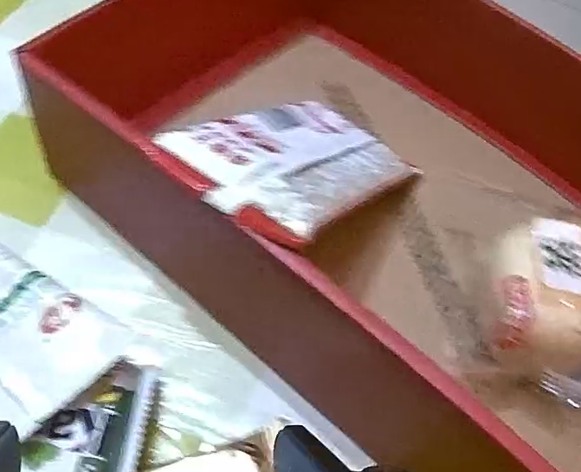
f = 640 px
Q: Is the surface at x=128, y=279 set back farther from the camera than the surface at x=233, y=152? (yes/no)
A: yes
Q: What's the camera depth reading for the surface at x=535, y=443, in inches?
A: 8.8 in
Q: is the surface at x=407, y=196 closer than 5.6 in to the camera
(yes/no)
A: no
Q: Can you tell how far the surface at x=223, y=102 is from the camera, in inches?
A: 12.4 in
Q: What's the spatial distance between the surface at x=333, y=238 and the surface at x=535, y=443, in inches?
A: 4.6 in
